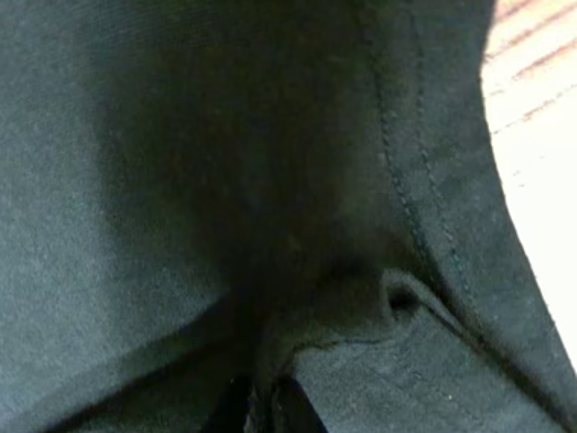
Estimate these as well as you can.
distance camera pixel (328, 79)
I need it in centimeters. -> About 8.5 centimeters
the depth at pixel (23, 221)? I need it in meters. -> About 0.100 meters
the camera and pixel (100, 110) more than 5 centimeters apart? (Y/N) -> Y
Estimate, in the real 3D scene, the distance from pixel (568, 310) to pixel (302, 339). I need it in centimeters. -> About 5.9 centimeters
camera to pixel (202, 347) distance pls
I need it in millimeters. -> About 114 millimeters
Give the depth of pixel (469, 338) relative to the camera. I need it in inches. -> About 4.4 inches
